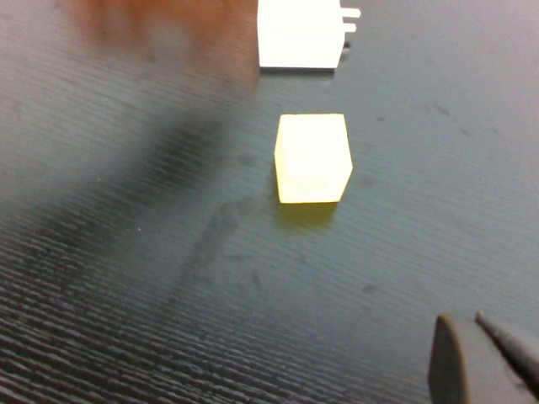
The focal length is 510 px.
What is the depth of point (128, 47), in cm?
34.7
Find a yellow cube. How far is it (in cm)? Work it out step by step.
Location: (312, 159)
Edges: (313, 114), (313, 203)
Apparent size = 203 - 114 = 89 px
True size ≈ 5.2 cm
Depth = focal length × true size / apparent size = 510 × 5.2 / 89 = 29.8 cm
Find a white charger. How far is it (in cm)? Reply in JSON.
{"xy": [299, 34], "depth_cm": 34.0}
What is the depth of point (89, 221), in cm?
28.1
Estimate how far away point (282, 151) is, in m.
0.285
